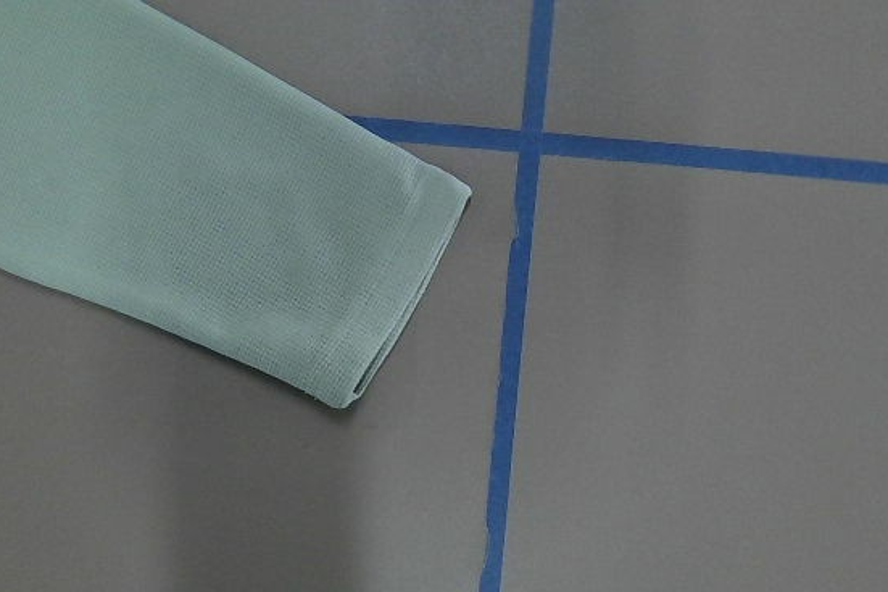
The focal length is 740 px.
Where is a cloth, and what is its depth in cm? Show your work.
Pixel: (128, 168)
Edge pixels: (118, 308), (225, 49)
Size in pixels = √((225 - 118)² + (308 - 49)²) = 280 px
Physical size ≈ 13.0 cm
Depth = focal length · physical size / size in pixels = 740 · 13.0 / 280 = 34.4 cm
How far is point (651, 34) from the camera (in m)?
0.347
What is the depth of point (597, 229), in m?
0.351
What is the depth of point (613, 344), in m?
0.353
